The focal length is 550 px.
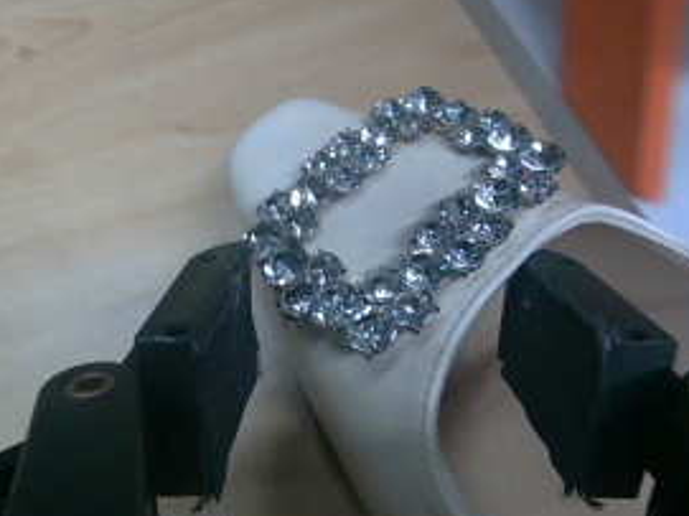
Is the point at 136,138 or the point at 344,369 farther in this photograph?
the point at 136,138

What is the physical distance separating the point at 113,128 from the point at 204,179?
0.109ft

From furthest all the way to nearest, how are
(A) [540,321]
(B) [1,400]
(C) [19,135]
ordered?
(C) [19,135] → (B) [1,400] → (A) [540,321]

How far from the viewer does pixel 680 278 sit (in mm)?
114

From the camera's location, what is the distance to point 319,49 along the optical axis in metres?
0.172

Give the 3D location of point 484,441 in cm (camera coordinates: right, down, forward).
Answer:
(3.2, 4.2, 12.5)

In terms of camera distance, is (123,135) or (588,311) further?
(123,135)

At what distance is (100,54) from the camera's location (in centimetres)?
16.9

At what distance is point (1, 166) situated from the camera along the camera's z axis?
151mm

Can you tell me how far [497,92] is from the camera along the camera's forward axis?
0.167 meters

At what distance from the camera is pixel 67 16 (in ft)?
0.574

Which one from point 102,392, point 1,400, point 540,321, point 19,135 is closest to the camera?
point 102,392

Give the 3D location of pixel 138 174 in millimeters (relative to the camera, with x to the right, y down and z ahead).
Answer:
(-57, -23, 152)

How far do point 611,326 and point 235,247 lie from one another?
2.45 inches

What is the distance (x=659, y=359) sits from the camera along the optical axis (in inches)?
2.83

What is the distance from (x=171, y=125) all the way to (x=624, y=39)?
0.387ft

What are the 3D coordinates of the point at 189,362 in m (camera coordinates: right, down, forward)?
(-0.020, 0.014, 0.070)

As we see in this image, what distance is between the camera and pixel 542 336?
0.088 meters

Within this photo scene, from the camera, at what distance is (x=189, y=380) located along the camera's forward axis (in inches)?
2.78

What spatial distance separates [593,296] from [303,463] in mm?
73

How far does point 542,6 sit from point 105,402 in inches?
6.44

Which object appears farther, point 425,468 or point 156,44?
point 156,44

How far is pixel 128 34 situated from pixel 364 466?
0.496 feet
